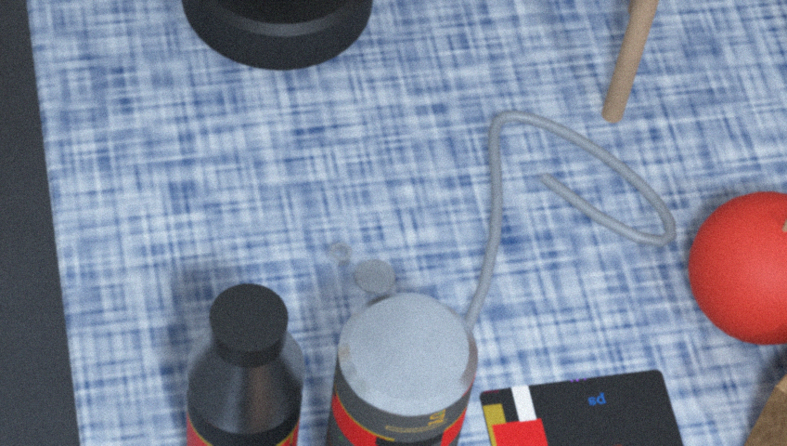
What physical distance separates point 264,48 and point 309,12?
28mm

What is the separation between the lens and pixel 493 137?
3.103ft

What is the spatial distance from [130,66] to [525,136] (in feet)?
0.648

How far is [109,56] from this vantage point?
959 millimetres

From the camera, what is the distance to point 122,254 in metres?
0.897

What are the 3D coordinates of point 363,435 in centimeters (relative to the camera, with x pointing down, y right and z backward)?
(8.1, -1.1, -74.0)

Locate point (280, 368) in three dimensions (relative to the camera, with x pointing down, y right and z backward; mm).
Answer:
(56, -44, -751)

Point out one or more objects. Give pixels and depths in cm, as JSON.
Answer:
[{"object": "bottle", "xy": [245, 373], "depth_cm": 74.4}]

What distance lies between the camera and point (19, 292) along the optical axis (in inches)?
74.79

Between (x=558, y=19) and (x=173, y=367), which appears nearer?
(x=173, y=367)

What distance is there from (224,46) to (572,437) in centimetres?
25.9

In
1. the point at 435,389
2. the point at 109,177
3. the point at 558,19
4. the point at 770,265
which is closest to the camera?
the point at 435,389

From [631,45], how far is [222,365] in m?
0.281

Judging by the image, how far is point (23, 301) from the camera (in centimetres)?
189.4

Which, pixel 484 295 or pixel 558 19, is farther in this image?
pixel 558 19

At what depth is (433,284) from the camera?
90.3 centimetres

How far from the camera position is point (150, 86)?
0.951 m

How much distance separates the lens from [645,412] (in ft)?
2.871
